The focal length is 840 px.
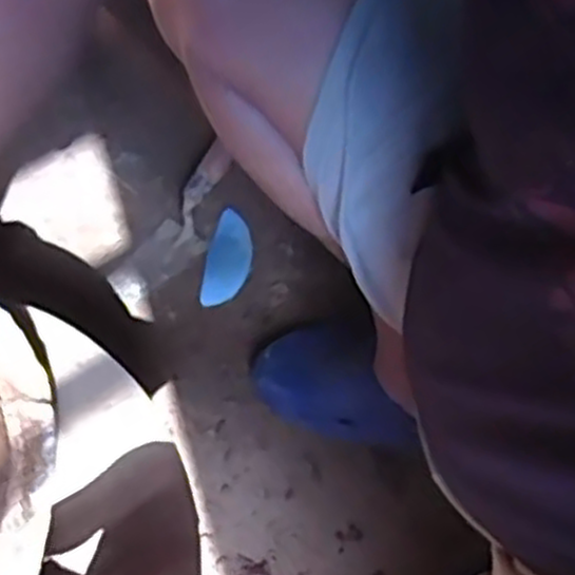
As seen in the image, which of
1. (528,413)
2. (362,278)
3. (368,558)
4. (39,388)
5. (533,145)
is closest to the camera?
(533,145)

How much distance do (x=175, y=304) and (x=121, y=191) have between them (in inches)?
7.14

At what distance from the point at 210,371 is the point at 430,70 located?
463 millimetres

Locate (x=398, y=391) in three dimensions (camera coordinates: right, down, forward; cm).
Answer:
(9.2, 8.8, 71.3)

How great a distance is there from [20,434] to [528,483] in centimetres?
28.2

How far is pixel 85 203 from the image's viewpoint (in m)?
0.994

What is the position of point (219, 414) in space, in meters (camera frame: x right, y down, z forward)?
(-0.070, 0.130, 0.856)

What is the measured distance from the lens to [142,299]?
915 millimetres

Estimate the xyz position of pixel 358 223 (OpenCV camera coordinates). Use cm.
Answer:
(4.6, -4.3, 56.4)

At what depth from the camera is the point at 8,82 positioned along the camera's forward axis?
36.0 cm

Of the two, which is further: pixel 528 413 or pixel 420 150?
pixel 420 150

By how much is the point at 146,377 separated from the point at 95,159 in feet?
0.983

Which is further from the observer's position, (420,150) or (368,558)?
(368,558)

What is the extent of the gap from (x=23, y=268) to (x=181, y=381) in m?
0.221

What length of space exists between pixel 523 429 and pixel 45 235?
2.442 feet

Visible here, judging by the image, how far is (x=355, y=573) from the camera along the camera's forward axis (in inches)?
30.11

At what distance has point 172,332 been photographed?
2.959 feet

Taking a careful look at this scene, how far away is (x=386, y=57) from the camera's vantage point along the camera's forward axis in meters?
0.510

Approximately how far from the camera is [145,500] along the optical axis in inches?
20.23

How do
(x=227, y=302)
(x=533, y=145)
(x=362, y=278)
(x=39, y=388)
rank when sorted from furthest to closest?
(x=227, y=302)
(x=362, y=278)
(x=39, y=388)
(x=533, y=145)

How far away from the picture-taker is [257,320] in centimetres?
90.8

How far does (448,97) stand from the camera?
1.674ft

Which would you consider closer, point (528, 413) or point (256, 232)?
point (528, 413)
